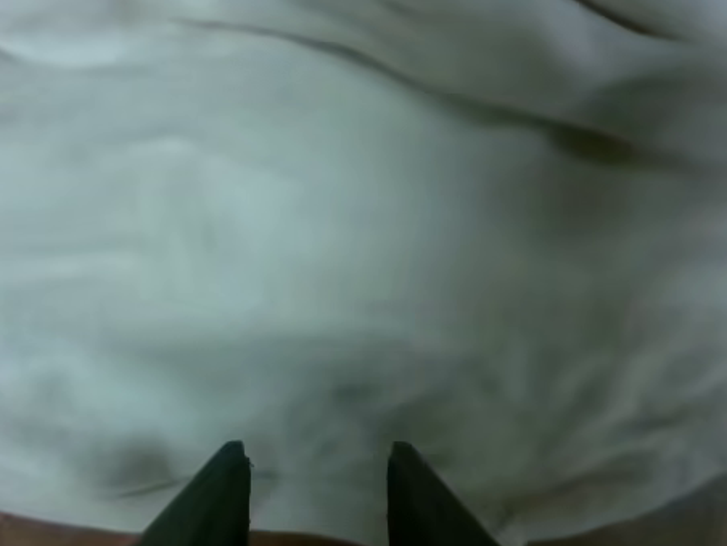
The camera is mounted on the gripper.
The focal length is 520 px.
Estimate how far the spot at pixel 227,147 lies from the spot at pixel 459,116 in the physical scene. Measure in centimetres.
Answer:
5.2 centimetres
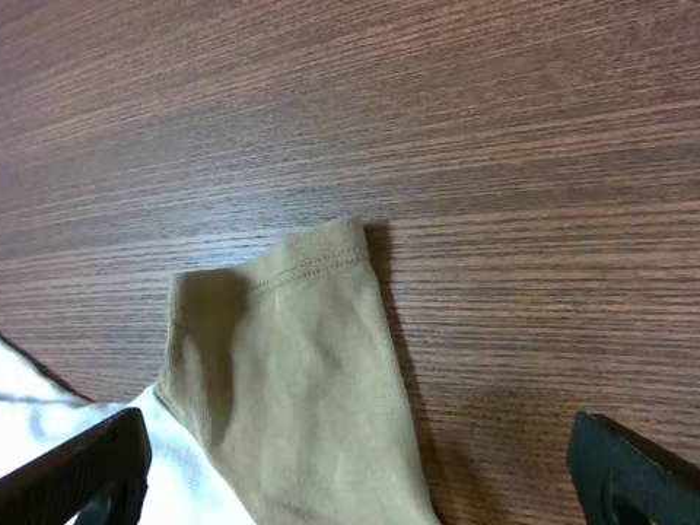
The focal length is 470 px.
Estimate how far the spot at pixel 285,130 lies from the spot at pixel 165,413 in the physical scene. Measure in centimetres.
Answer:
11.0 centimetres
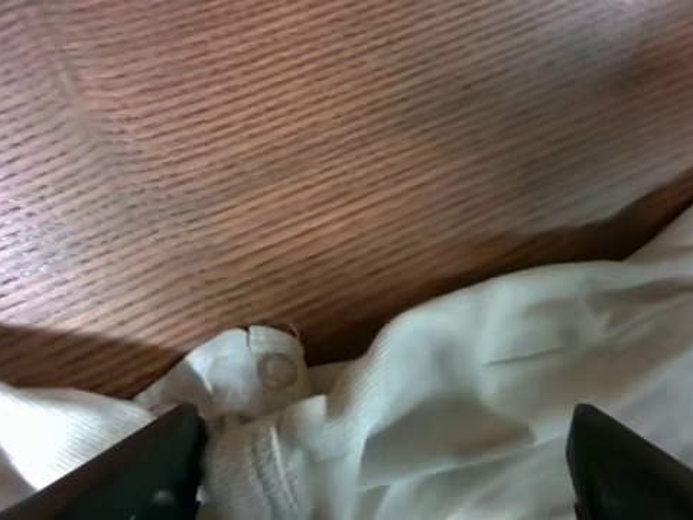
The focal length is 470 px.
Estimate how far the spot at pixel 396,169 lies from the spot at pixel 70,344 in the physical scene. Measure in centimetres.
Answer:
8.7 centimetres
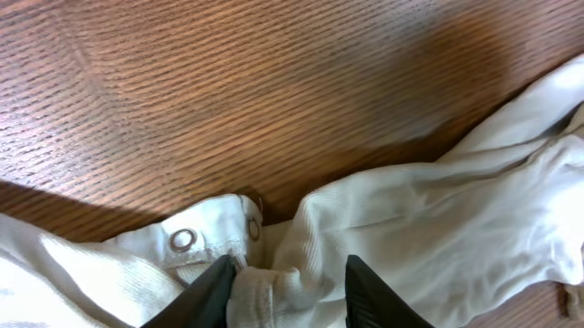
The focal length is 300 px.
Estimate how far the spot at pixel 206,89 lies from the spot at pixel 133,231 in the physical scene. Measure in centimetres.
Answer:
6.0 centimetres
